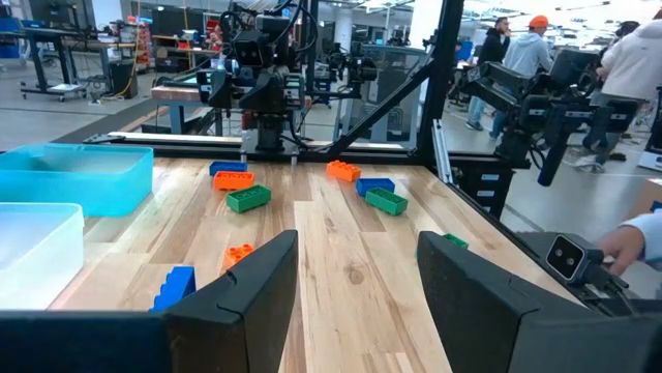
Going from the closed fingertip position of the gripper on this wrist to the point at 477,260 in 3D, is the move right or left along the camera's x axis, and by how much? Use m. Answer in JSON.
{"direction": "right", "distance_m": 0.026}

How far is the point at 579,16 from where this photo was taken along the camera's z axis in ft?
11.580

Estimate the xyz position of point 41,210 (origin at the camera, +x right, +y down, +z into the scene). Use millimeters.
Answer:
(-308, 23, 349)

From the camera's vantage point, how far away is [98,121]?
3366 mm

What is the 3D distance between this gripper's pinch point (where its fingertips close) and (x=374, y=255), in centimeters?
33.5

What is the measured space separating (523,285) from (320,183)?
0.573m

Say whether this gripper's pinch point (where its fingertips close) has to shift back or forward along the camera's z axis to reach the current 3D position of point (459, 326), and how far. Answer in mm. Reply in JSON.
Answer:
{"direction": "back", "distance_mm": 29}

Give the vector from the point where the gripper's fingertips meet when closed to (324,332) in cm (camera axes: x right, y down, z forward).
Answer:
(-1.9, 11.5, 20.4)

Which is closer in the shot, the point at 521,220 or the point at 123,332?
the point at 123,332

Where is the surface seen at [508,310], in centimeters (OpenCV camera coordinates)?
(3.3, 2.3, 6.3)

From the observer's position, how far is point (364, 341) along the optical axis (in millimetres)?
308

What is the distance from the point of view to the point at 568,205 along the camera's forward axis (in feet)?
8.927

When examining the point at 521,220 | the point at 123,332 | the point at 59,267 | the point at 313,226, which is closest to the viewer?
the point at 123,332

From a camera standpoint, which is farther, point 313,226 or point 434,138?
point 434,138

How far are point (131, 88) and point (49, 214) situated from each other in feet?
14.335

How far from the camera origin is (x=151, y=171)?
542 millimetres

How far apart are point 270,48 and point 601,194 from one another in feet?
11.592

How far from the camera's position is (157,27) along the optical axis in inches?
148.38

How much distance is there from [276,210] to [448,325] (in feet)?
1.491

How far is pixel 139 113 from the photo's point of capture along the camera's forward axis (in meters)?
3.774

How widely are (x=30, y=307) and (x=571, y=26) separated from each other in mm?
4741

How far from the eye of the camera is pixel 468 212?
0.576 m

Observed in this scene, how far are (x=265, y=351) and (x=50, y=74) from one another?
5.543 meters

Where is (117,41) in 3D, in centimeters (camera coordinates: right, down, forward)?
(-241.9, -164.9, 371.1)

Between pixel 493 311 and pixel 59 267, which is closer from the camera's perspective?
pixel 493 311

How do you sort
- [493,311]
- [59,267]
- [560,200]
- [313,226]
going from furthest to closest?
[560,200] → [313,226] → [59,267] → [493,311]

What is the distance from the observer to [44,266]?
11.61 inches
